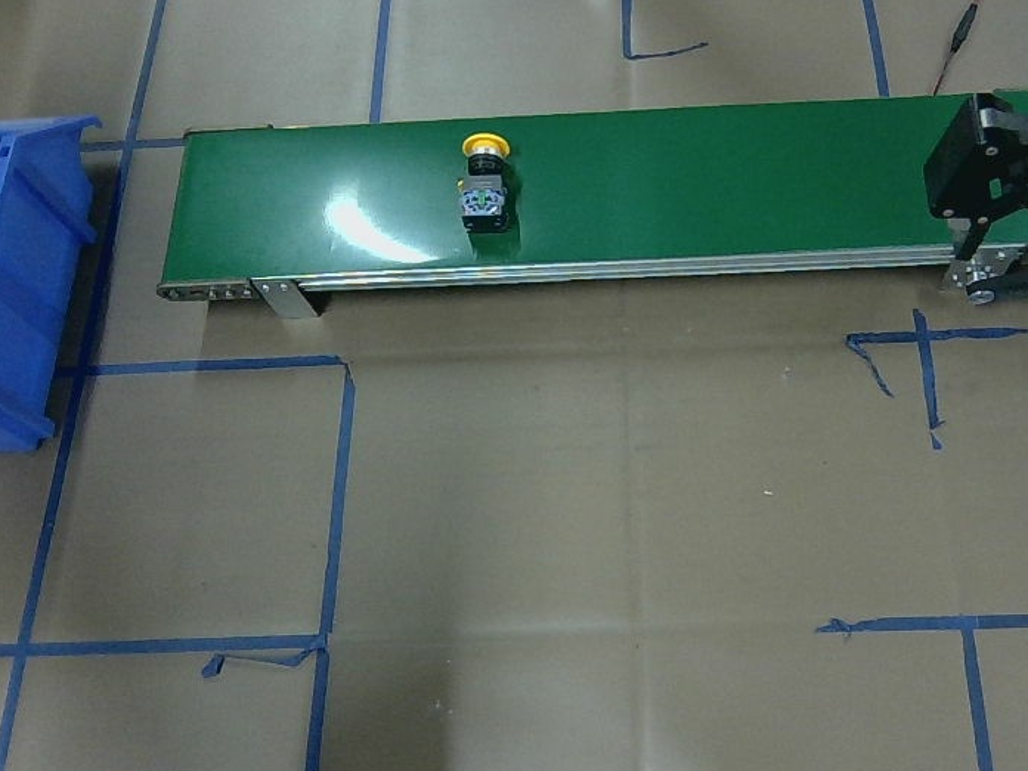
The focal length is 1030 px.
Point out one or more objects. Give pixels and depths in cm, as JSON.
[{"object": "red black power wire", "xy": [963, 28], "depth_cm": 100.3}]
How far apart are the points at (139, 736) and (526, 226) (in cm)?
49.3
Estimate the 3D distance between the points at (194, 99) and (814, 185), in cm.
61.9
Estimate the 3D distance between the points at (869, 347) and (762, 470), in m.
0.142
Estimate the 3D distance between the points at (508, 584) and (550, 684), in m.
0.084
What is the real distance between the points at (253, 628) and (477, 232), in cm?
36.2
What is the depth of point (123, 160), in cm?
99.6
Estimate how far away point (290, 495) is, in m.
0.849
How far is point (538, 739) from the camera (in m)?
0.760
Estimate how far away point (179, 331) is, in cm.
91.3
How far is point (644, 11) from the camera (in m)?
1.038
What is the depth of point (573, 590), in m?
0.802
